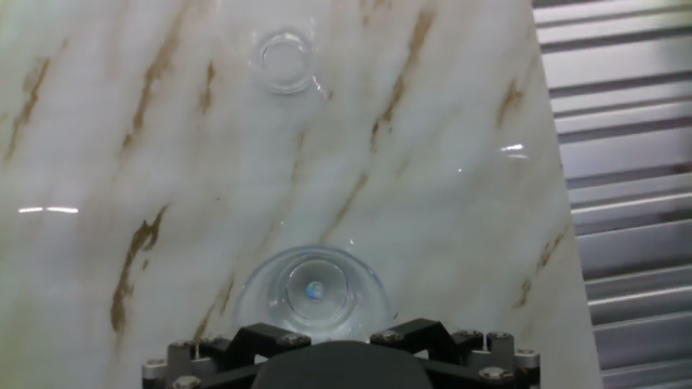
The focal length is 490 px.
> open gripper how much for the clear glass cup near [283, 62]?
Approx. 50 mm.
